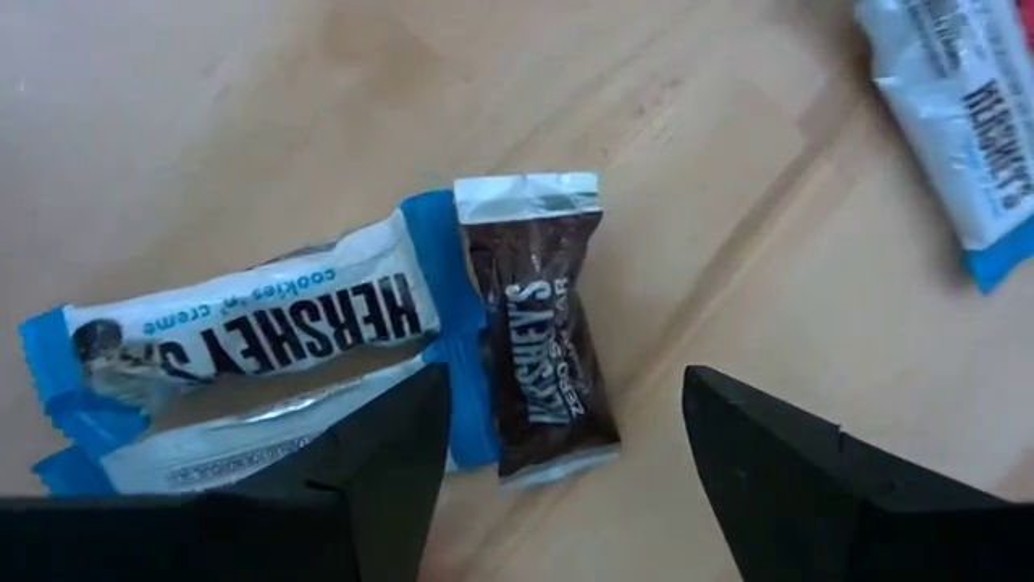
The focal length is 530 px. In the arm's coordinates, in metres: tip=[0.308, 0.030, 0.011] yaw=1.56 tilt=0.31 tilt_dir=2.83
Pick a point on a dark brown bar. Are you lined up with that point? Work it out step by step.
Dark brown bar: pixel (538, 350)
Where the gripper would land: (563, 379)
Gap right in the picture ~ -0.006 m
Gap up in the picture ~ 0.007 m
Picture right, in the arm's axes = (cos(yaw), sin(yaw)) = (cos(1.56), sin(1.56)) = (0.011, 1.000)
Picture up, in the arm's axes = (-sin(yaw), cos(yaw)) = (-1.000, 0.011)
Move = gap right * picture right + gap up * picture up = -0.006 * (0.011, 1.000) + 0.007 * (-1.000, 0.011) = (-0.007, -0.006) m
Goal = tip + move = (0.308, 0.030) + (-0.007, -0.006) = (0.301, 0.024) m
Length of the move = sqrt((-0.007)**2 + (-0.006)**2) = 0.009 m
Lined up (within 0.02 m)? 0.009 < 0.02, so yes
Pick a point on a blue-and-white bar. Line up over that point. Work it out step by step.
Blue-and-white bar: pixel (265, 330)
Where the gripper would land: (563, 379)
Gap right in the picture ~ -0.064 m
Gap up in the picture ~ 0.012 m
Picture right, in the arm's axes = (cos(yaw), sin(yaw)) = (cos(1.56), sin(1.56)) = (0.011, 1.000)
Picture up, in the arm's axes = (-sin(yaw), cos(yaw)) = (-1.000, 0.011)
Move = gap right * picture right + gap up * picture up = -0.064 * (0.011, 1.000) + 0.012 * (-1.000, 0.011) = (-0.013, -0.064) m
Goal = tip + move = (0.308, 0.030) + (-0.013, -0.064) = (0.295, -0.034) m
Length of the move = sqrt((-0.013)**2 + (-0.064)**2) = 0.065 m
Already lined up (within 0.02 m)? 0.065 >= 0.02, so no
